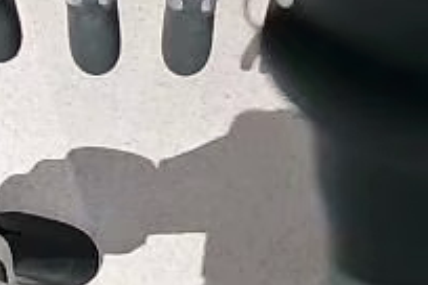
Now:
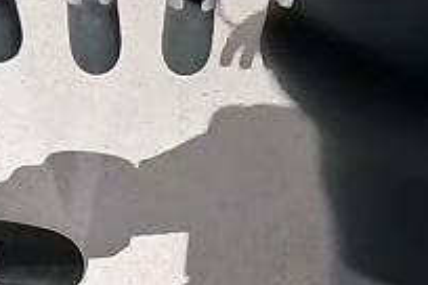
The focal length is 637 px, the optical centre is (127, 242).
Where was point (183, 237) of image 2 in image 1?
[199, 238]
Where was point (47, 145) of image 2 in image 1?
[69, 140]
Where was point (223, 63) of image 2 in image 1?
[244, 66]
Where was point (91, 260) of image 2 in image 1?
[106, 256]
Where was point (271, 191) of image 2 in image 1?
[290, 196]
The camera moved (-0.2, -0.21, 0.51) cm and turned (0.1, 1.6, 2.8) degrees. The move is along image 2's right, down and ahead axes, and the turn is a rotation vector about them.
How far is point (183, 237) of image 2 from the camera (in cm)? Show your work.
In image 1: (199, 238)
Lens distortion: small
With the camera's turn undone = (199, 238) rotated by (-0.1, -1.6, -2.8) degrees = (181, 236)
Shift in x = 181 - 183 = -2 px, too small to triangulate
Depth by eye ~ 71.0 cm
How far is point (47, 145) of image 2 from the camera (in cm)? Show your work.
In image 1: (69, 140)
Lens distortion: small
With the camera's turn undone = (69, 140) rotated by (-0.1, -1.6, -2.8) degrees = (46, 144)
Shift in x = 46 - 47 = -1 px, too small to triangulate
Depth by eye ~ 67.0 cm
